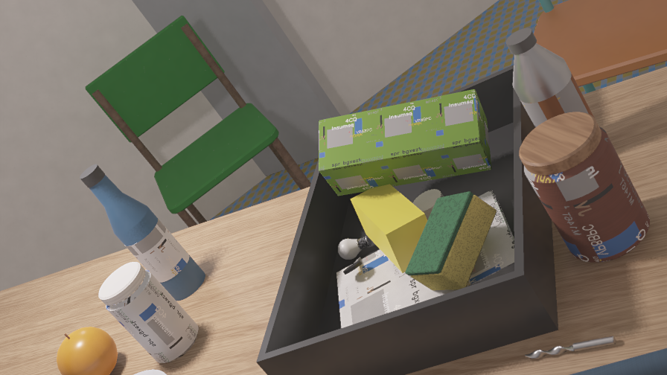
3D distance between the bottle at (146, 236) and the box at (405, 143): 16.9 inches.
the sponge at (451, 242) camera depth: 34.6 inches.
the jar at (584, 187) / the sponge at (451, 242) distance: 5.8 inches.
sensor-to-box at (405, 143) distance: 39.3 inches.
